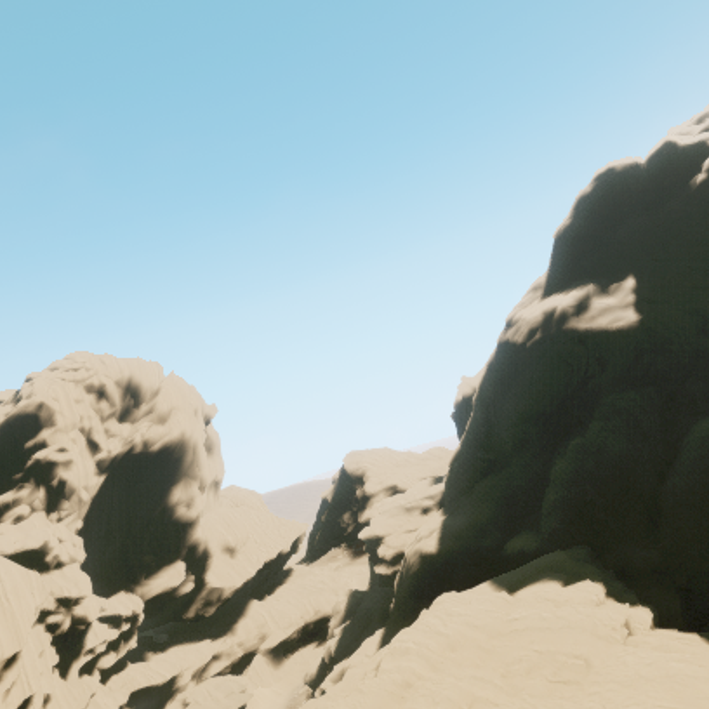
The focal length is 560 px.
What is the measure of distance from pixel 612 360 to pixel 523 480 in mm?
12347

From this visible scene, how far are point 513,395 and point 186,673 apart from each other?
2060 inches

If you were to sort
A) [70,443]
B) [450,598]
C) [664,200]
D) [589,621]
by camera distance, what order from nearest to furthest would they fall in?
[589,621]
[450,598]
[664,200]
[70,443]

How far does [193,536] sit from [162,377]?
22.3 metres

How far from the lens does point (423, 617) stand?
35.5 m

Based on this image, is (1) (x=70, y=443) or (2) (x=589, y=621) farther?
(1) (x=70, y=443)

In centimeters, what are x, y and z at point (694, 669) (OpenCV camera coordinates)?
(1451, 1353, 2260)

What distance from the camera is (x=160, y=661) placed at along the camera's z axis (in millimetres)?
65734

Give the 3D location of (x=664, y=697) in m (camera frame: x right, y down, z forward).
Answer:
(12.90, 14.33, 21.96)

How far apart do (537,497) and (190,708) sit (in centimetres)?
4763

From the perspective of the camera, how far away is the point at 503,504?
46979mm

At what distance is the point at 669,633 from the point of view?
28387 millimetres

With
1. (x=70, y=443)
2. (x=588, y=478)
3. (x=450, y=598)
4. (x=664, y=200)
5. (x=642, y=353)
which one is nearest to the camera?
(x=450, y=598)

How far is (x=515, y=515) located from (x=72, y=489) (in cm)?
4548

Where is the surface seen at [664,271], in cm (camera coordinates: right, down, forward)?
(2503, -646, 4476)

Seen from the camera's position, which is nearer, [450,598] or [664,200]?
[450,598]

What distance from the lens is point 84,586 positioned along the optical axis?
2102 inches

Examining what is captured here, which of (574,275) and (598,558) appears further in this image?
(574,275)

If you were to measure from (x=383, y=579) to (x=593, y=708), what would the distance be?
38.4 m

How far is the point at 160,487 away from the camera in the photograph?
231 feet

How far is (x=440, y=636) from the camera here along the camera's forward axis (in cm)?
3125

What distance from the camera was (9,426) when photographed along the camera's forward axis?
2286 inches

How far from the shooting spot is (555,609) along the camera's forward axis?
30070 millimetres
